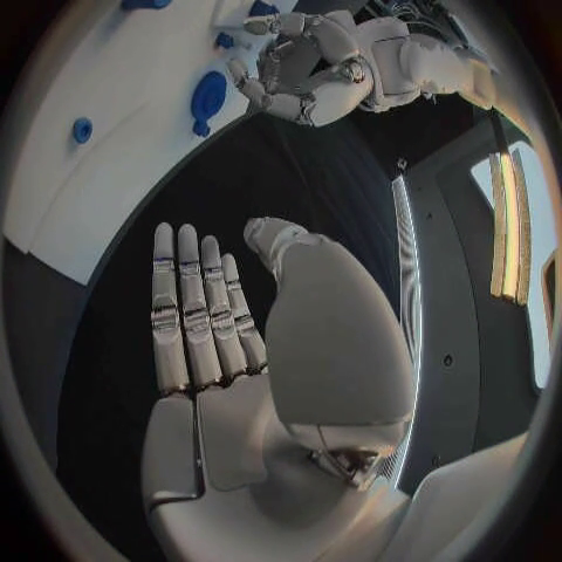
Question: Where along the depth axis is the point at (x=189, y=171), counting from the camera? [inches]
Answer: 9 in.

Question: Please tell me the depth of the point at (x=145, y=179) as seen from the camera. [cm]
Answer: 15 cm.

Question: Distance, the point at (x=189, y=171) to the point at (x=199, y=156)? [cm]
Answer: 4 cm.

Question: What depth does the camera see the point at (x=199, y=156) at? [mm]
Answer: 239 mm.

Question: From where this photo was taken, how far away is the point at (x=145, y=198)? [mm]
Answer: 168 mm.

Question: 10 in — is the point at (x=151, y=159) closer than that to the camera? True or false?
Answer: True.

